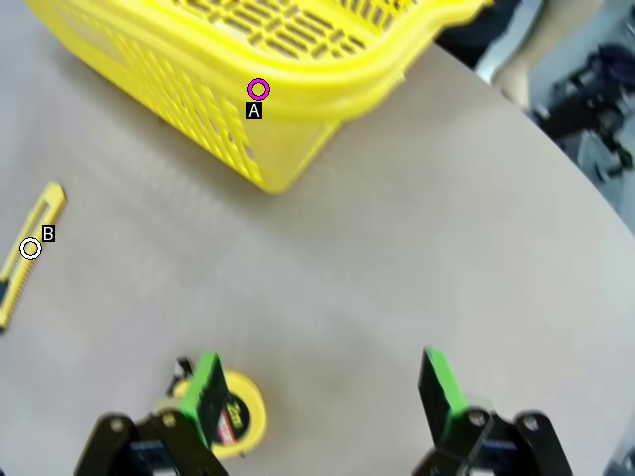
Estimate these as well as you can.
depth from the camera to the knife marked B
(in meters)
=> 0.222 m.
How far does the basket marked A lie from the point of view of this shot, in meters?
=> 0.077 m.
